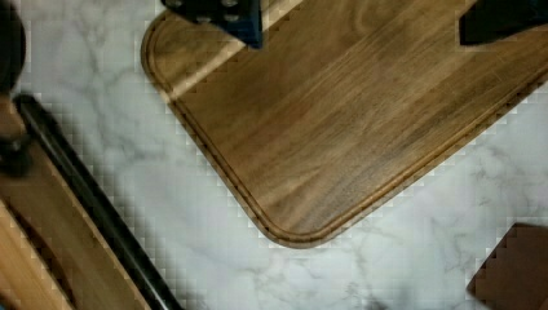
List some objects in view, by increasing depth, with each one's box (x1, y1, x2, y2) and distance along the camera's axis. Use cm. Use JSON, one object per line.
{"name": "dark brown wooden block", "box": [468, 223, 548, 310], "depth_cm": 35.2}
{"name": "wooden drawer", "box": [0, 97, 180, 310], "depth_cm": 36.6}
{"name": "wooden cutting board", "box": [142, 0, 548, 248], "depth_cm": 41.8}

